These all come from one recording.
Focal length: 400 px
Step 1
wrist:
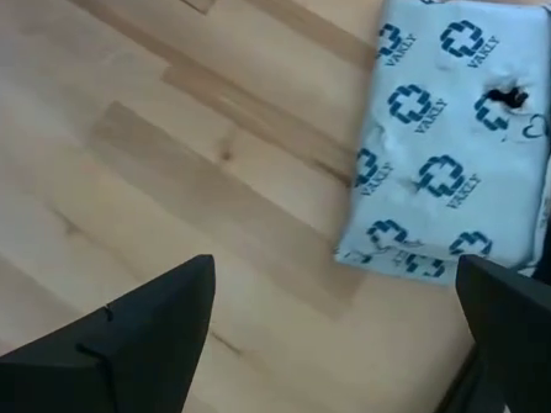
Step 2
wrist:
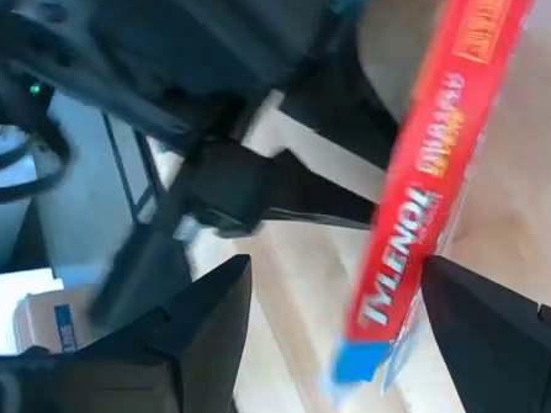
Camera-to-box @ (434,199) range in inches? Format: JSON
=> {"result_in": 3.9}
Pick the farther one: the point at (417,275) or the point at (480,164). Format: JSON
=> {"result": "point at (480,164)"}
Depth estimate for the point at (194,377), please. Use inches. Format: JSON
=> {"result_in": 2.6}
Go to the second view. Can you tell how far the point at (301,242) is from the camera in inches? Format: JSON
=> {"result_in": 9.1}
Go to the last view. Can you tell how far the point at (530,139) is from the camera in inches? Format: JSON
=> {"result_in": 5.6}
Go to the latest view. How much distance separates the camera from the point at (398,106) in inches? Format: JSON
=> {"result_in": 7.2}
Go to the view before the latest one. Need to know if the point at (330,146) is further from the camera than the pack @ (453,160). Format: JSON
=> {"result": true}
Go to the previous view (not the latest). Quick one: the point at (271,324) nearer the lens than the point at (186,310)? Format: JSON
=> {"result": false}
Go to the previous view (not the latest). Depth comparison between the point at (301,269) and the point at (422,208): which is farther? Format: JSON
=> {"result": "point at (301,269)"}
